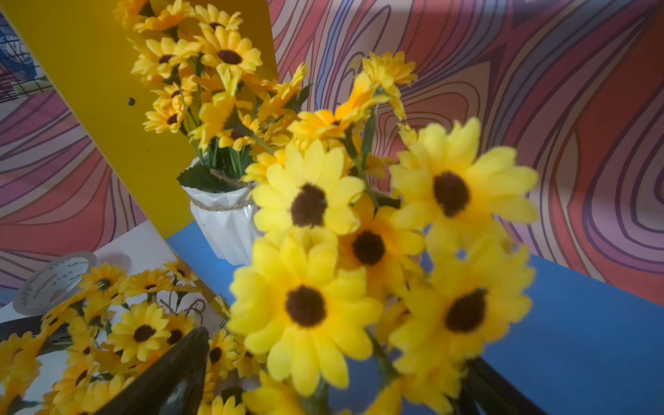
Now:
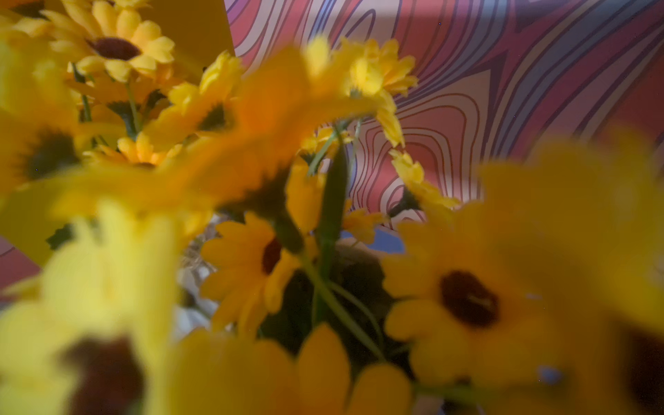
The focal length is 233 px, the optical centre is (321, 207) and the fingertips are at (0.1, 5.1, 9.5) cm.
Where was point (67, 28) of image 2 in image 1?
[207, 46]
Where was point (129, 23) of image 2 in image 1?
[234, 40]
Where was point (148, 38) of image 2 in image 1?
[245, 49]
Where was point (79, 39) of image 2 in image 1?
[213, 52]
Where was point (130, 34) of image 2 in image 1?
[235, 47]
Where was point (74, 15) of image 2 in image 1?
[207, 37]
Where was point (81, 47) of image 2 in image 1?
[215, 57]
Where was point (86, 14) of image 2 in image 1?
[212, 35]
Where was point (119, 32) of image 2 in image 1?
[229, 46]
